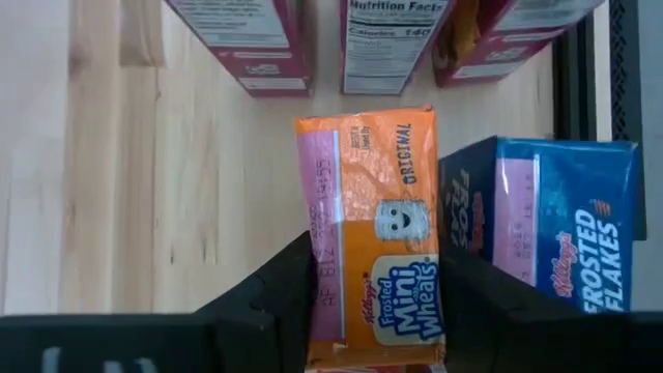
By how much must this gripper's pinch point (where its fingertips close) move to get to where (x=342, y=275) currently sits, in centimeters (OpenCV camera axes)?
(-0.9, 0.5, -2.1)

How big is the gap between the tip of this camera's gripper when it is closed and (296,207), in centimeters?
15.8

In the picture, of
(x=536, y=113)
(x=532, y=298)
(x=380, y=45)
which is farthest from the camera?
(x=536, y=113)

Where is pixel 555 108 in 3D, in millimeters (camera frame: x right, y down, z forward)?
(168, -60, 252)

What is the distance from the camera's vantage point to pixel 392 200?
0.088 meters

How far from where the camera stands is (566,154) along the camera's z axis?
0.102 meters

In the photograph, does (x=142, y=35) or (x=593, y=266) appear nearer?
(x=593, y=266)

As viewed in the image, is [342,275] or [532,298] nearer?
[532,298]

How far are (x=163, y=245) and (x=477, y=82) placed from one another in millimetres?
262

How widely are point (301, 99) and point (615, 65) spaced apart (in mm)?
248

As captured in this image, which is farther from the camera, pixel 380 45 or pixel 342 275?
pixel 380 45

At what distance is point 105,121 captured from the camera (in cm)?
27.4

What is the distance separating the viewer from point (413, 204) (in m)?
0.088

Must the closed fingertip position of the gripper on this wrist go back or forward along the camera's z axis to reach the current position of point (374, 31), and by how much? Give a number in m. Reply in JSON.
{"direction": "forward", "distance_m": 0.029}

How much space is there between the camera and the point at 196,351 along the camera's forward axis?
0.035 meters

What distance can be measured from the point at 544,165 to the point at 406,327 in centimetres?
6.5

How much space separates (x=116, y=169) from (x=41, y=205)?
0.068m

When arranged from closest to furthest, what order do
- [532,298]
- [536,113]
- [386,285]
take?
1. [532,298]
2. [386,285]
3. [536,113]

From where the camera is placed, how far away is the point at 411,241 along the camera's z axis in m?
0.087

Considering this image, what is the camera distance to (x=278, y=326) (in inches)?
2.47

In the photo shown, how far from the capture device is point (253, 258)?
0.859 feet

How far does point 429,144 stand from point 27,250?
334 millimetres

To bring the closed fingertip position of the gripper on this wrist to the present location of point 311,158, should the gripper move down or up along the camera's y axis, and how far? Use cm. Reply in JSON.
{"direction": "up", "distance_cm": 2.6}

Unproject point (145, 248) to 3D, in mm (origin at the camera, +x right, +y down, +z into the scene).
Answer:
(-152, 49, 266)

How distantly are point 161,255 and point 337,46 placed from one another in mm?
219

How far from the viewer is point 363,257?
0.088m

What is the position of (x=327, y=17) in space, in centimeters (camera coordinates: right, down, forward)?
(-0.6, -13.7, 26.8)
